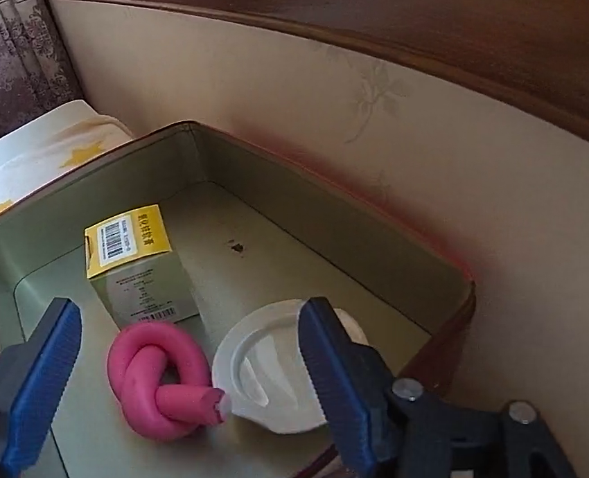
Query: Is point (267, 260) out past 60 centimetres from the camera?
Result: Nope
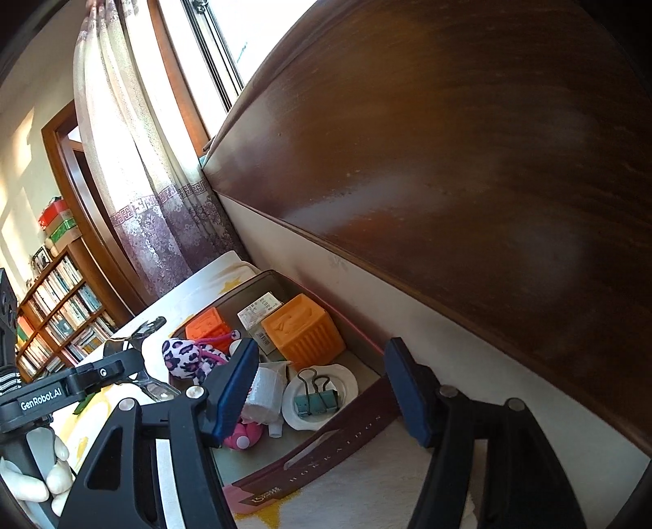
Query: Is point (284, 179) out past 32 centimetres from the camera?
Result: Nope
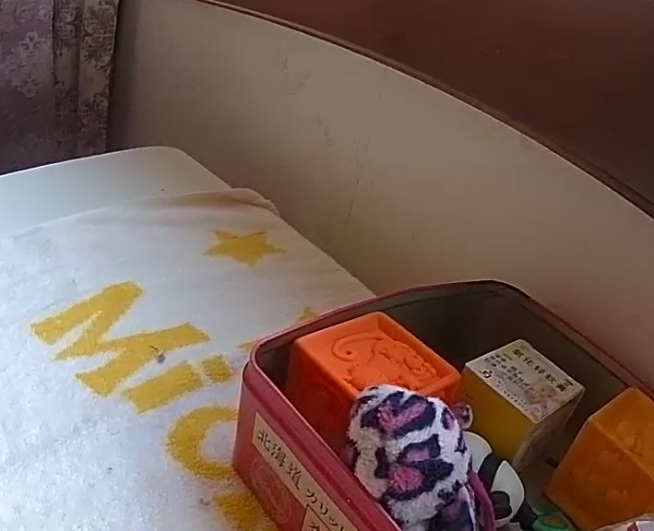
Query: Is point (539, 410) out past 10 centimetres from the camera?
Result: Yep
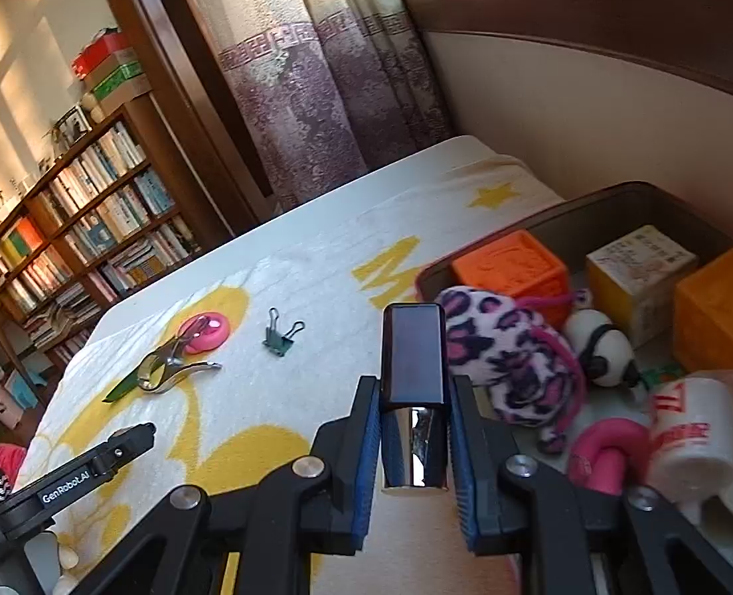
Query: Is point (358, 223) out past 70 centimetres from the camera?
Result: Nope
